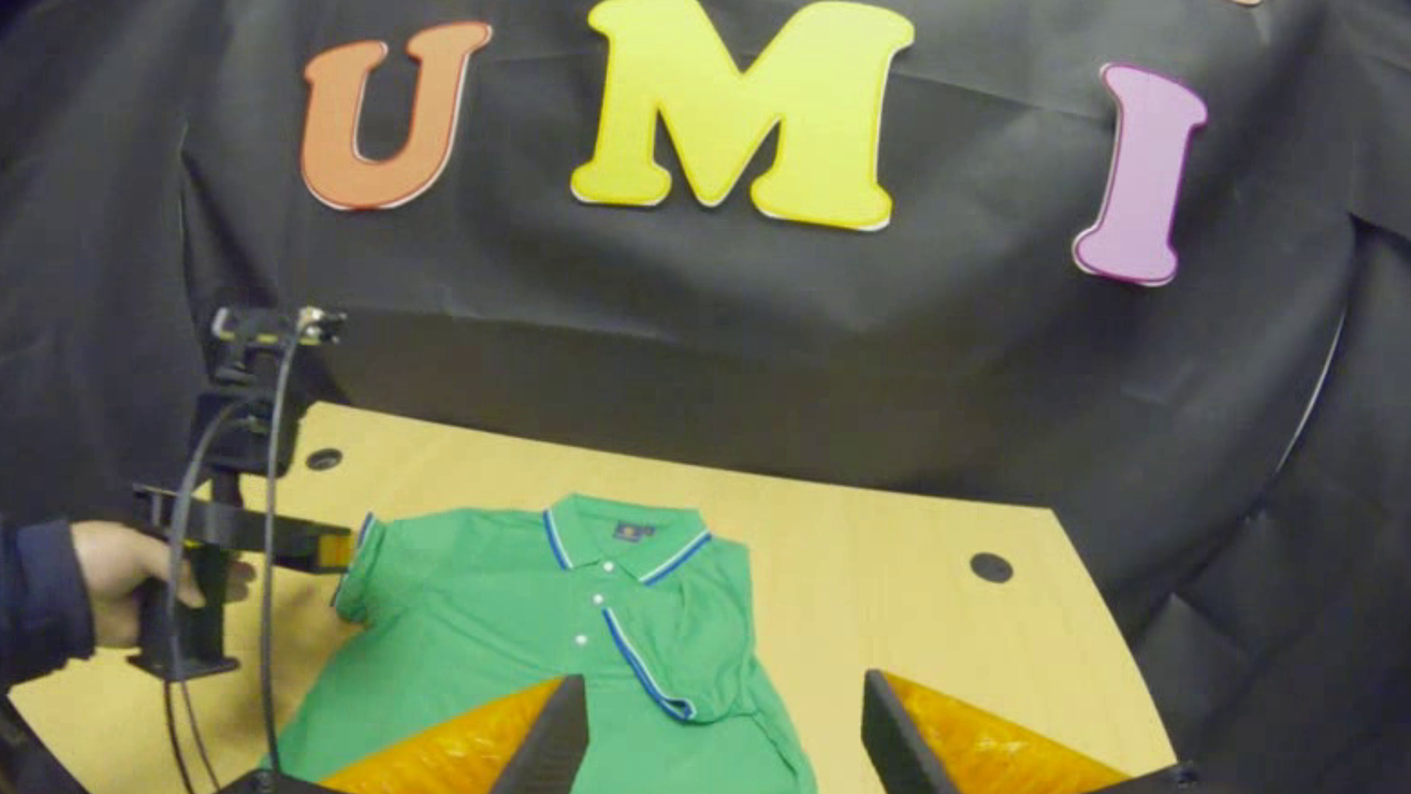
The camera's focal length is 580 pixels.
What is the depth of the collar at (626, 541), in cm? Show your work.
True span ≈ 16.2 cm
Edges: (547, 531), (696, 550)
Apparent span = √((696 - 547)² + (550 - 531)²) = 150 px
Depth = focal length × true span / apparent span = 580 × 16.2 / 150 = 62.6 cm
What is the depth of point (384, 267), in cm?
65.6
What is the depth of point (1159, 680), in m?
0.699
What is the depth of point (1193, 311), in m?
0.542
